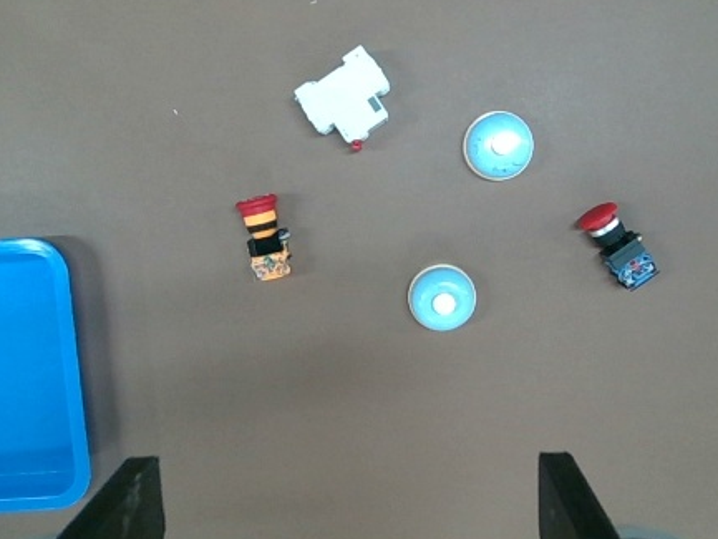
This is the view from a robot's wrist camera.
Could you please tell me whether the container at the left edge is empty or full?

It looks empty.

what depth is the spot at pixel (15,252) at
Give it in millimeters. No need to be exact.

612mm

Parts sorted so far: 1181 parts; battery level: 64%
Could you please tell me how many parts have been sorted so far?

1181 parts

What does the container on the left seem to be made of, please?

It seems to be made of smooth, glossy plastic.

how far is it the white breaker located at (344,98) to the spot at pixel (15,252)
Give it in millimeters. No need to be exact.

339mm

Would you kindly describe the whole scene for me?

Several small electrical-looking parts are spread out on a plain grey-brown surface, including two push buttons with red tops, two round light blue pieces and a white module. A blue container sits at the left edge, and dark gripper fingers show at the bottom.

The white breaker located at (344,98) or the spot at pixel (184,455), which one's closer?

The white breaker located at (344,98)

